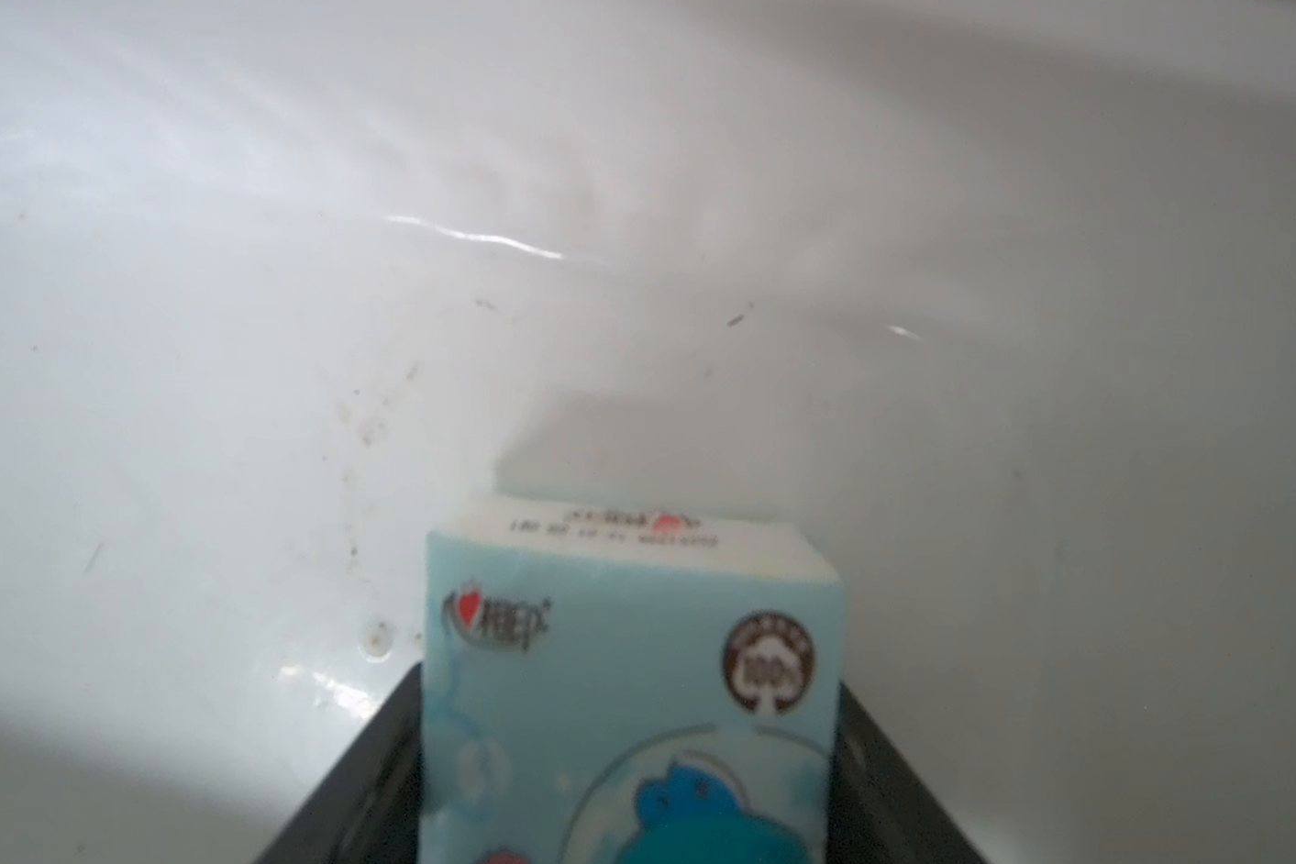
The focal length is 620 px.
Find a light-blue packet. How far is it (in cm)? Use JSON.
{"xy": [633, 663], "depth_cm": 7.1}
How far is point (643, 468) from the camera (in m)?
0.10
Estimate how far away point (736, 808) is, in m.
0.07
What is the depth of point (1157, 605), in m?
0.10
